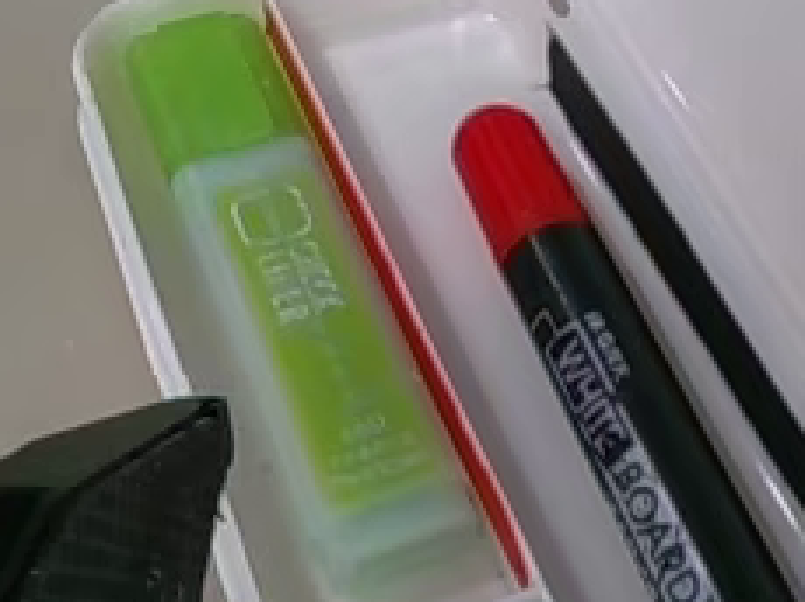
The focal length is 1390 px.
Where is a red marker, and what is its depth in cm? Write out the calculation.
Position in the image: (645, 442)
Edge pixels: (595, 473), (698, 421)
Size in pixels = √((698 − 595)² + (473 − 421)²) = 115 px
Physical size ≈ 1.7 cm
Depth = focal length × physical size / size in pixels = 1390 × 1.7 / 115 = 20.5 cm
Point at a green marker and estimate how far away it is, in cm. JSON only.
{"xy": [299, 302], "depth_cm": 21.5}
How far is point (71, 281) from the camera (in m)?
0.231
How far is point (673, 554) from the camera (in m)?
0.195
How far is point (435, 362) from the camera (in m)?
0.210
